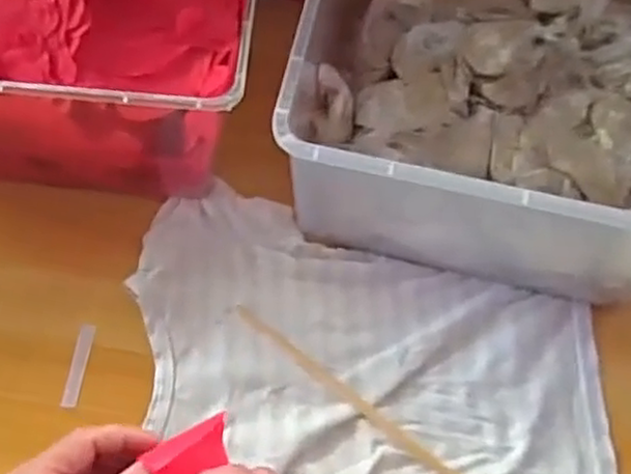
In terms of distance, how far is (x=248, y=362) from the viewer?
511 millimetres

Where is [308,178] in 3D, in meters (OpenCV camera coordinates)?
(-0.008, -0.044, 0.549)

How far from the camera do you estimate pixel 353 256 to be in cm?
55.6

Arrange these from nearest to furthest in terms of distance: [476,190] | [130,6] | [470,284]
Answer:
[476,190], [130,6], [470,284]

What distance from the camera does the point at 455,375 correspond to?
20.80 inches

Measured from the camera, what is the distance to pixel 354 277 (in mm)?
552

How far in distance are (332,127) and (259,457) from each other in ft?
0.819

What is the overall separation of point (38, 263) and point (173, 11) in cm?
25.9

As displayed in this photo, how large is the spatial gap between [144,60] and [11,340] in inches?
10.92

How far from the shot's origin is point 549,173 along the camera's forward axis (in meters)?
0.545

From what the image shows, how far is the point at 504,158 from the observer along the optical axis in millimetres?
553

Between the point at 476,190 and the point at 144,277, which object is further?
the point at 144,277

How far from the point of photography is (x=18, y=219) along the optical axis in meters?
0.613

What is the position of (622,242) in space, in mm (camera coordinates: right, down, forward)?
(198, 2, 522)

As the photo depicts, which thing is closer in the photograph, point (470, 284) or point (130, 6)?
point (130, 6)

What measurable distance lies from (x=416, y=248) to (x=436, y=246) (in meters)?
0.014

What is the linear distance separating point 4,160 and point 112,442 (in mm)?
275

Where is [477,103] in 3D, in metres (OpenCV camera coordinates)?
(0.120, -0.103, 0.582)

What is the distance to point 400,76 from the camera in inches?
23.50

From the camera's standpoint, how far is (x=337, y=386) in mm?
511

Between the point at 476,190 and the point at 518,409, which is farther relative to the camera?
the point at 518,409

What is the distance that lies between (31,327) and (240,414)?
0.246m

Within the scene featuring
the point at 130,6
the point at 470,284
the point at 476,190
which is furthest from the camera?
the point at 470,284
